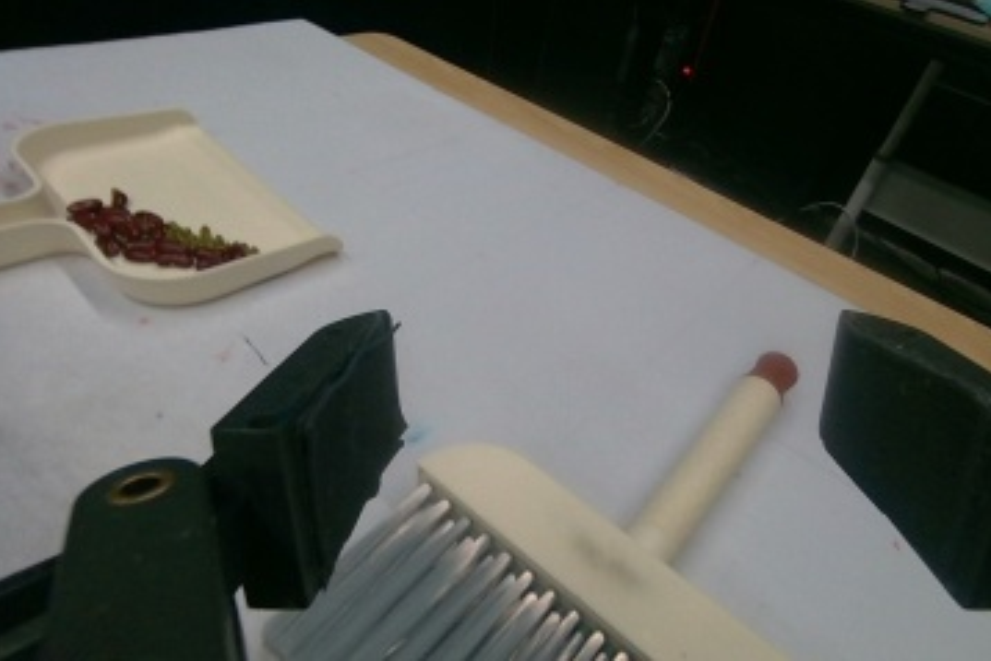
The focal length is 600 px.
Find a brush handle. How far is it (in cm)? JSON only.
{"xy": [685, 496], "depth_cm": 23.4}
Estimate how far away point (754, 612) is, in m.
0.222
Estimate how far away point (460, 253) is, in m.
0.356
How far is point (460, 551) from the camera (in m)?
0.201
